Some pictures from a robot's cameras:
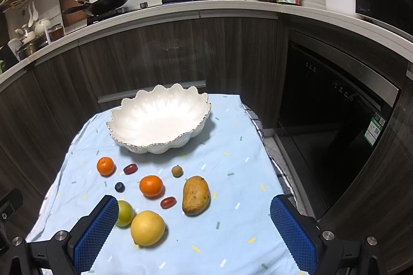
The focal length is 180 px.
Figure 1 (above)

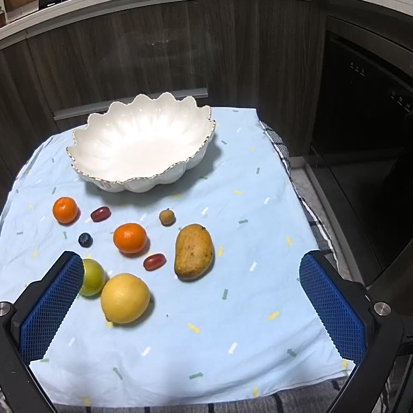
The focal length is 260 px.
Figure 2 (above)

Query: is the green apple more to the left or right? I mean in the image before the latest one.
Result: left
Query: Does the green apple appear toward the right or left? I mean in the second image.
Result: left
